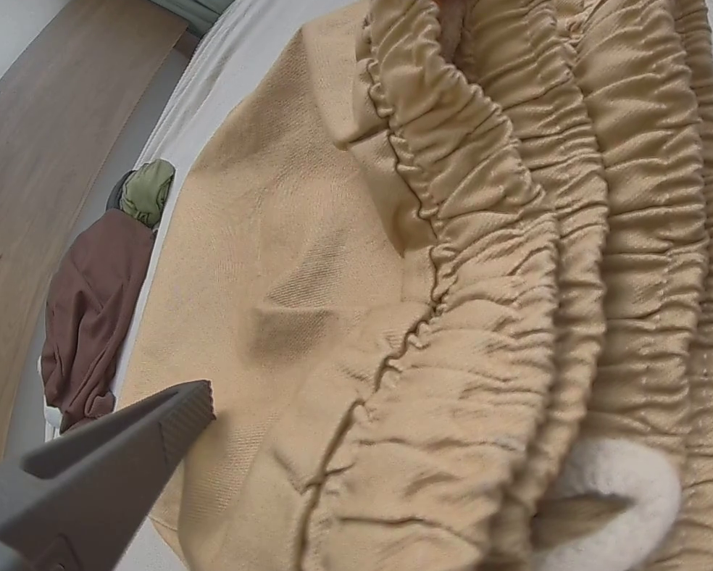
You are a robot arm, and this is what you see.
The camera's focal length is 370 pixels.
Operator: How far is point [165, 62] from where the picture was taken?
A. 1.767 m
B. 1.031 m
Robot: B.
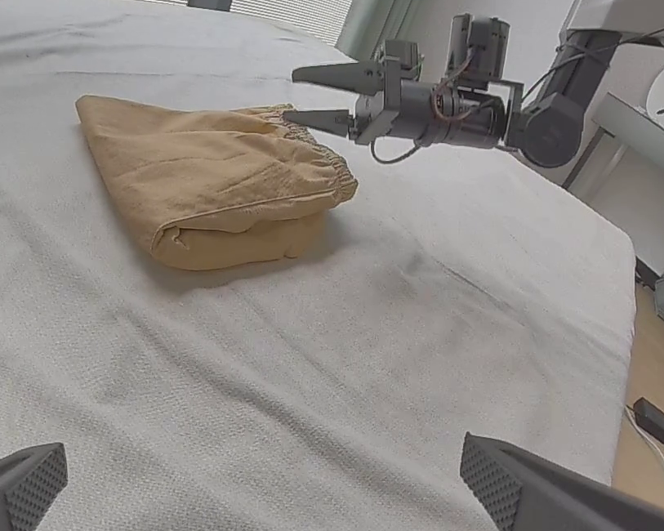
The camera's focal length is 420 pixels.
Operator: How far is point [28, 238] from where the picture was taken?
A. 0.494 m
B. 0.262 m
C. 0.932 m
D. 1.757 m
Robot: B.
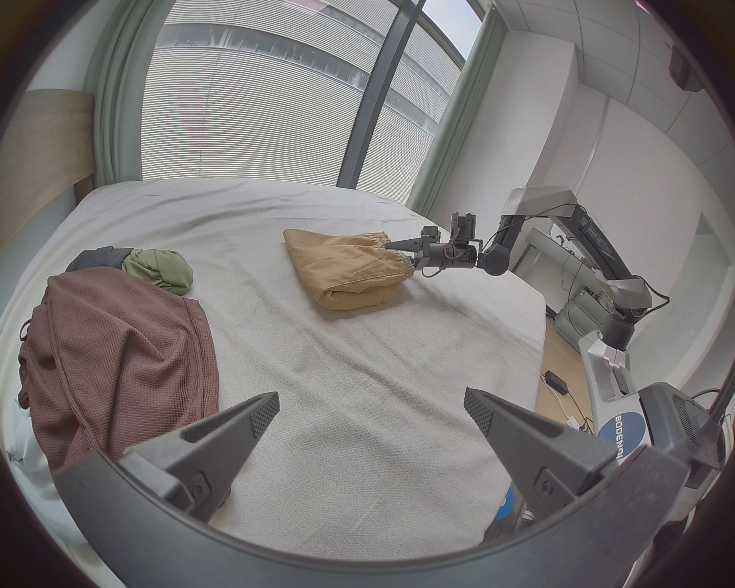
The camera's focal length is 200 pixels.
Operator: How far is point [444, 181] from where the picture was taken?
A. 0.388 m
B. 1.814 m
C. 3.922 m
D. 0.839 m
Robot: B.
